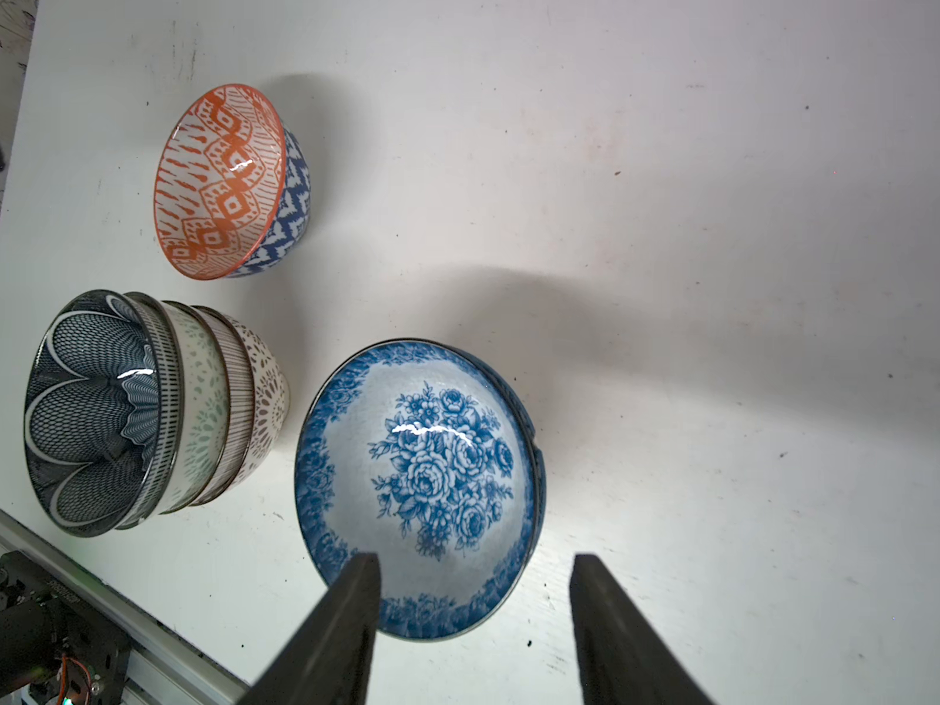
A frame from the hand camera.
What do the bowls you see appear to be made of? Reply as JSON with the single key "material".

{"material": "ceramic"}

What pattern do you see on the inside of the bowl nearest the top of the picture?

The inside has an orange geometric pattern of diamonds and dashes on white.

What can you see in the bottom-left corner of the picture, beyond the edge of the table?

Black machinery with some wires

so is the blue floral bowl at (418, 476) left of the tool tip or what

Yes

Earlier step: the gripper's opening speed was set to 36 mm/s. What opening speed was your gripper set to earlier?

My gripper's opening speed was set to 36 mm/s.

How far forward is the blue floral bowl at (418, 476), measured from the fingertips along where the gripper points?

4.2 inches

